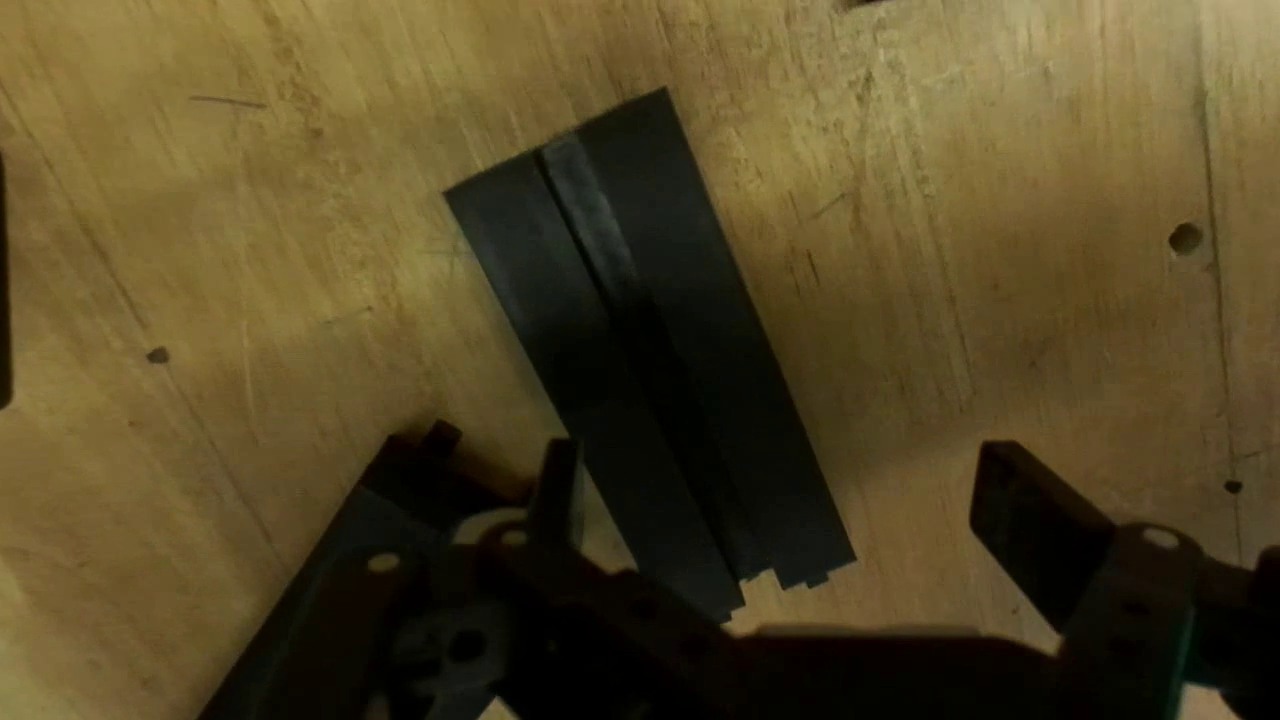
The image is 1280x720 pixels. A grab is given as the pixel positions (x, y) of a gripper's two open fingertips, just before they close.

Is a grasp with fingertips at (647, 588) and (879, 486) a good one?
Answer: No

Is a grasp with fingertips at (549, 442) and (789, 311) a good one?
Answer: Yes

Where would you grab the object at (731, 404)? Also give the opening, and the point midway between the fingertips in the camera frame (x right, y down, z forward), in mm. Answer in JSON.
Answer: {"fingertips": [[537, 438], [800, 324]], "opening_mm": 85, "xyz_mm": [7, 5, 219]}

